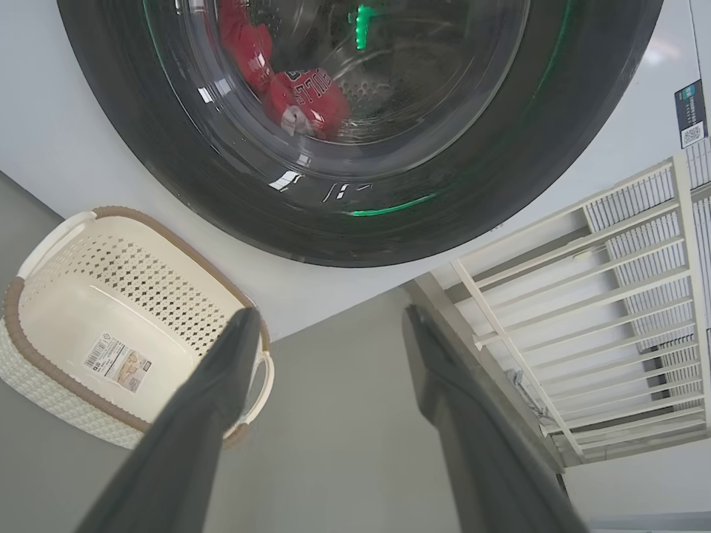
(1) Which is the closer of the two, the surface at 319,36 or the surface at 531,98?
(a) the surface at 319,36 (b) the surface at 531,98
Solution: (b) the surface at 531,98
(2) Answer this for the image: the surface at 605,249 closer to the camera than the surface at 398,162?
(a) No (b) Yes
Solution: (a) No
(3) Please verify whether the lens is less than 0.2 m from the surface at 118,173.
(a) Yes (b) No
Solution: (b) No
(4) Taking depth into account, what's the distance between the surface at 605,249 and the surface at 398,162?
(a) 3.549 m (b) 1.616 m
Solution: (b) 1.616 m
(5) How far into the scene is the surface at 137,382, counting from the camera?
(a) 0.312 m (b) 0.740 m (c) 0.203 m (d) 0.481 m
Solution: (d) 0.481 m
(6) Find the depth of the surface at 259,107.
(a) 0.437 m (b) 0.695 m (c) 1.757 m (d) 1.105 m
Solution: (a) 0.437 m
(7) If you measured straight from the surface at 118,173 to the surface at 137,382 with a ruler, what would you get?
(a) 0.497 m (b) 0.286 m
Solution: (b) 0.286 m
